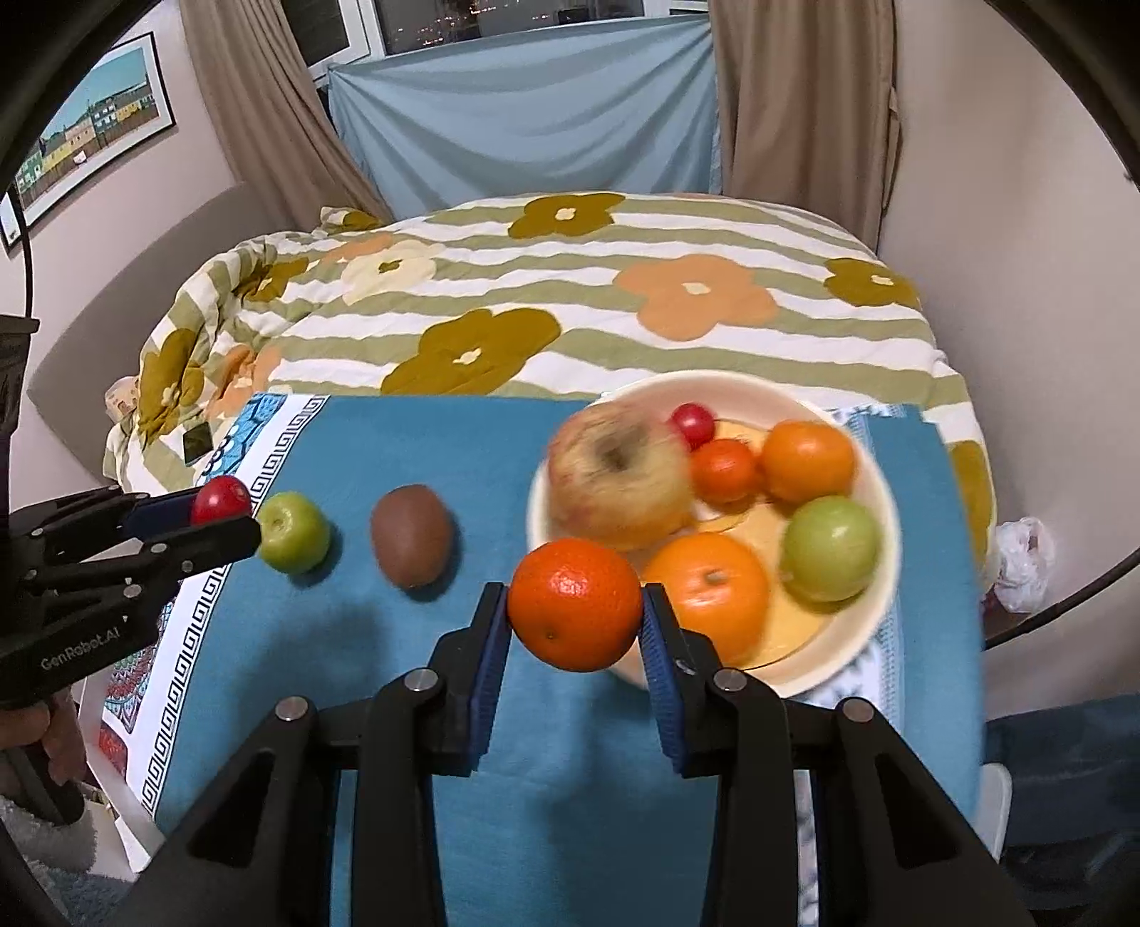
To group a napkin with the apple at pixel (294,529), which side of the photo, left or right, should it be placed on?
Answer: left
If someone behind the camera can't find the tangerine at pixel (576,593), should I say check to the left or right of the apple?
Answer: right
